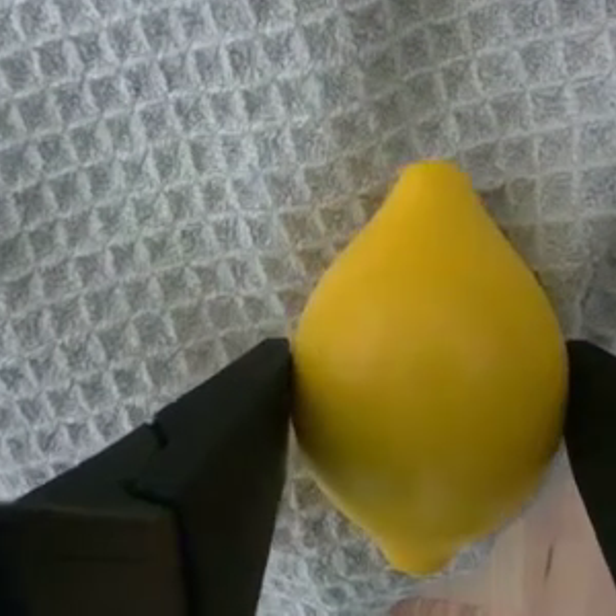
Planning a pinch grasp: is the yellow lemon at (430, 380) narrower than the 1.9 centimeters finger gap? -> No
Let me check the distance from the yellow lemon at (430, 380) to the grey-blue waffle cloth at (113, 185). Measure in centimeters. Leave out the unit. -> 6.9
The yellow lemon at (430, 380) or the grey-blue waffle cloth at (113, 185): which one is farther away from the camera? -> grey-blue waffle cloth
